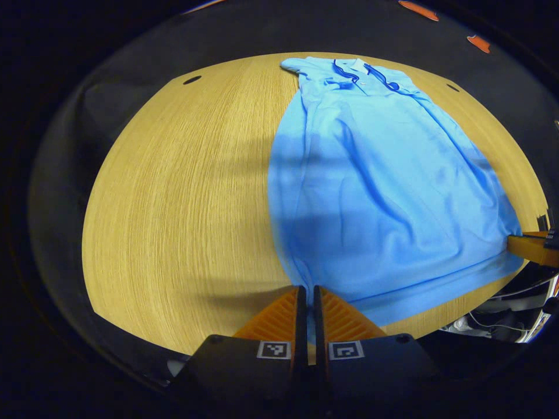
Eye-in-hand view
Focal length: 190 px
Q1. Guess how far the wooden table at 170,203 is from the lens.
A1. 182 mm

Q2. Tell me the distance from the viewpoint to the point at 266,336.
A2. 78 mm

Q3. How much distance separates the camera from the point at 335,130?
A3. 190 mm

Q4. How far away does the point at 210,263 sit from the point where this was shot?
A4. 151 mm

